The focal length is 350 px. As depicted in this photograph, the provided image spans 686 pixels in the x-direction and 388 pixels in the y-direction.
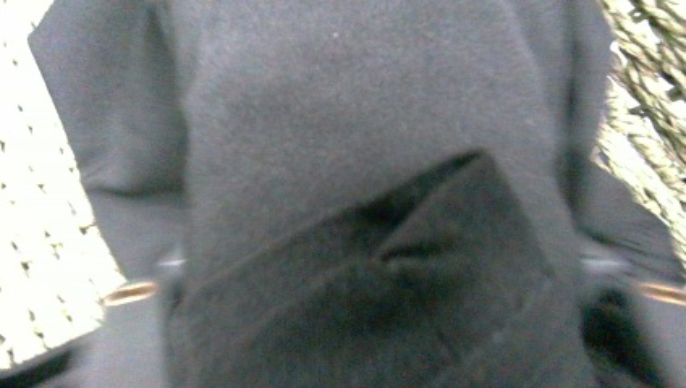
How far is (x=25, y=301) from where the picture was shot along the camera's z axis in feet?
0.405

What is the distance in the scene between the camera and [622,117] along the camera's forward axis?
0.127 metres

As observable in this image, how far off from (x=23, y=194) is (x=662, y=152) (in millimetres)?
236

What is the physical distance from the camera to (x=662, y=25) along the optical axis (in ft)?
0.436

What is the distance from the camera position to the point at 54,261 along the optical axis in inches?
4.92

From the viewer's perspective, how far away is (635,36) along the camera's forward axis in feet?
0.420

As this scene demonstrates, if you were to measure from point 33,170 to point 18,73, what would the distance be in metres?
0.039

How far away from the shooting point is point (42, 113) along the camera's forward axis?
132 millimetres

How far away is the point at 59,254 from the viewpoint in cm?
12.5

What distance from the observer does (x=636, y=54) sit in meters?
0.128

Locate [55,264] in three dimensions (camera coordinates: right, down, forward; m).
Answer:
(-0.103, 0.025, 0.125)

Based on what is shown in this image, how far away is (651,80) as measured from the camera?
13.0cm

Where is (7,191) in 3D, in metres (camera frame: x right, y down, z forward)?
(-0.123, -0.001, 0.128)

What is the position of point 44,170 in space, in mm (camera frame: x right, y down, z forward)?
(-111, -9, 129)
